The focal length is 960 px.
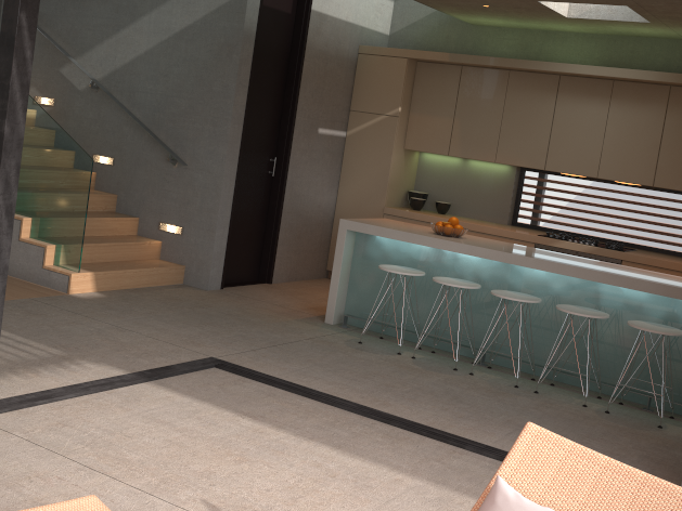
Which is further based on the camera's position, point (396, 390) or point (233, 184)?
point (233, 184)

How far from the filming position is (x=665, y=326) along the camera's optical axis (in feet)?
22.0

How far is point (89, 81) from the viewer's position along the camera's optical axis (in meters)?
9.51

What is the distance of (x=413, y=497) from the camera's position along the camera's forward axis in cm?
458

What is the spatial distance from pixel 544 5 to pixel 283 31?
8.29ft

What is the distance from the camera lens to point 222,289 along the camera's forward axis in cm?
898

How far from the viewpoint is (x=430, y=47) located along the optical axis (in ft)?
34.4

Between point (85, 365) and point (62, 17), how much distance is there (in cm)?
513

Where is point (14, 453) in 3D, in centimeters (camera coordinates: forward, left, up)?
(434, 148, -90)

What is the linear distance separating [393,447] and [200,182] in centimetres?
426

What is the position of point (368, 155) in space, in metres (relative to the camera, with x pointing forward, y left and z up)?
(10.23, -0.29, 1.08)

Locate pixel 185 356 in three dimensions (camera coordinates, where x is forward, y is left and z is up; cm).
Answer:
(638, 103, -67)

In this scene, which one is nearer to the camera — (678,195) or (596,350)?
(596,350)

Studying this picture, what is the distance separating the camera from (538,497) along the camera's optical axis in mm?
2917

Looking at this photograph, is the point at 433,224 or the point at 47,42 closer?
the point at 433,224

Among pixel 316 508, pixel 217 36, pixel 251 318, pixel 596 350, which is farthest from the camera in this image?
pixel 217 36

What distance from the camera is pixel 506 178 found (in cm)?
1009

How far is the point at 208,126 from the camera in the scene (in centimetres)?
874

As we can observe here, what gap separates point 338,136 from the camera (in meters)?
10.2

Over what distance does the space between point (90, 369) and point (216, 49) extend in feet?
12.8

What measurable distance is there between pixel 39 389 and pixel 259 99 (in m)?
4.59

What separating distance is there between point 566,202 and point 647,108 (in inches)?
54.7

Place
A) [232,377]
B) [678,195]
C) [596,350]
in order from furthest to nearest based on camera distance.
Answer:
[678,195]
[596,350]
[232,377]
